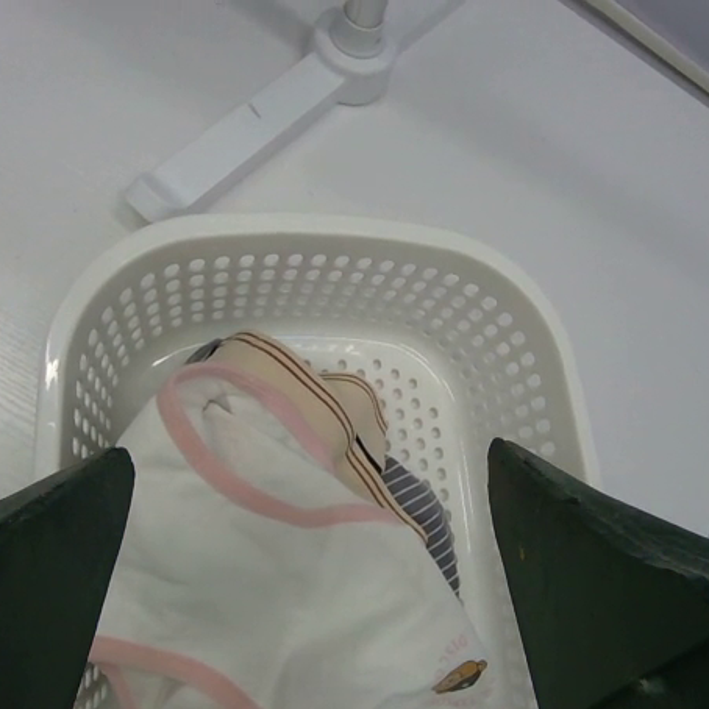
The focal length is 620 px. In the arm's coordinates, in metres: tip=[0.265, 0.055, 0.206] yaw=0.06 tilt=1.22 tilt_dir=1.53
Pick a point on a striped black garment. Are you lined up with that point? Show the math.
Striped black garment: pixel (411, 491)
Going straight down, the gripper lands at: (256, 503)
Error right in the image ~ 0.090 m
Error up in the image ~ 0.018 m
Image right, in the arm's axes = (cos(yaw), sin(yaw)) = (cos(0.06), sin(0.06)) = (0.998, 0.060)
Image up, in the arm's axes = (-sin(yaw), cos(yaw)) = (-0.060, 0.998)
Move = error right * image right + error up * image up = 0.090 * (0.998, 0.060) + 0.018 * (-0.060, 0.998) = (0.089, 0.023) m
Goal = tip + move = (0.265, 0.055) + (0.089, 0.023) = (0.354, 0.078) m
Distance to move = sqrt(0.089**2 + 0.023**2) = 0.092 m
Lined up (within 0.02 m)? 0.092 >= 0.02, so no
